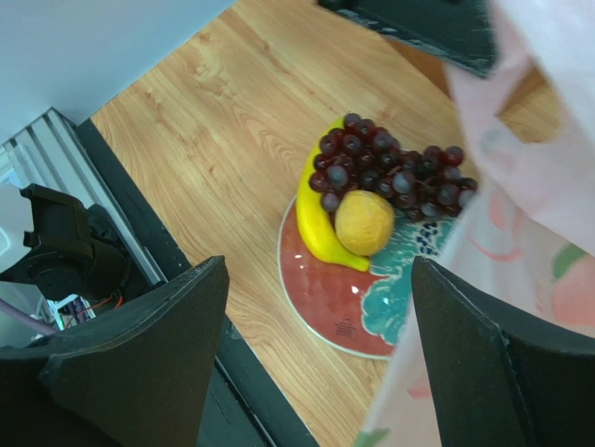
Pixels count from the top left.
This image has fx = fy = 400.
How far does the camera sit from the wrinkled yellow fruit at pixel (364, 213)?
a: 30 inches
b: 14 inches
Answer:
b
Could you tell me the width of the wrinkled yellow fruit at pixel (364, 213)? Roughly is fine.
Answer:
2 inches
